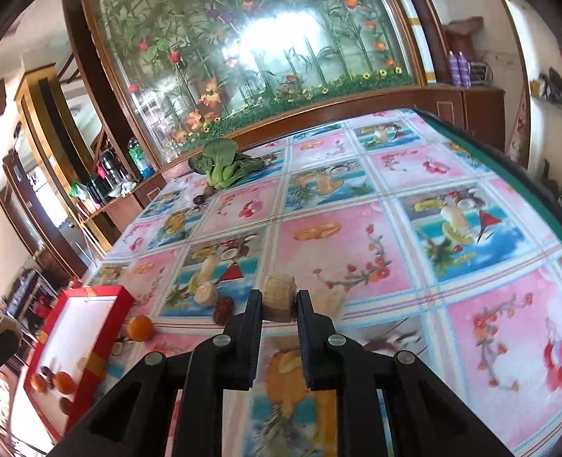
Report the depth value at the surface at (254,61). Answer in a sentence. Looking through the camera, the surface at (254,61) is about 1.010 m away.
Work out whether the surface at (318,360) or the surface at (190,137) is the more distant one. Answer in a sentence. Of the two, the surface at (318,360) and the surface at (190,137), the farther is the surface at (190,137).
By how much does the camera's distance to the surface at (426,130) exceed its distance to the surface at (280,383)? Answer in a sentence. The distance from the camera to the surface at (426,130) exceeds that to the surface at (280,383) by 0.232 m.
Range to the surface at (152,318)? Answer in a sentence. The distance from the camera to the surface at (152,318) is 0.221 m.
